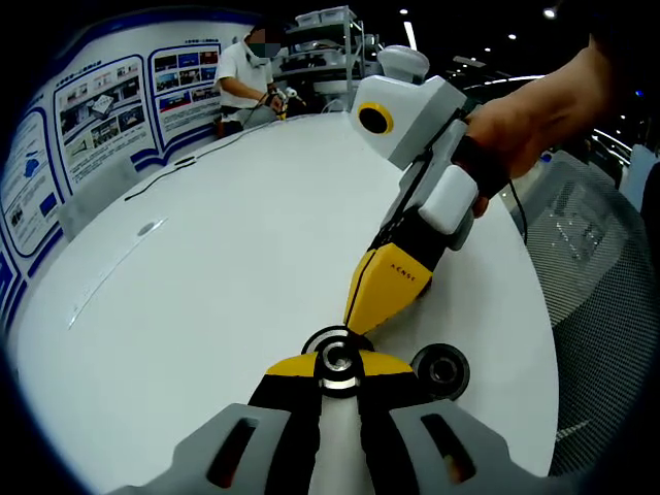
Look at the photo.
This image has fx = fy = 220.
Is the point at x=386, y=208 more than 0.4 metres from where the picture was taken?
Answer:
No
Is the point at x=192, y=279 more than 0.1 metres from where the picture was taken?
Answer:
Yes
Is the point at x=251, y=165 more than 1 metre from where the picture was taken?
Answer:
No
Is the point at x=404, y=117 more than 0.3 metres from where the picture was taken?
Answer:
No
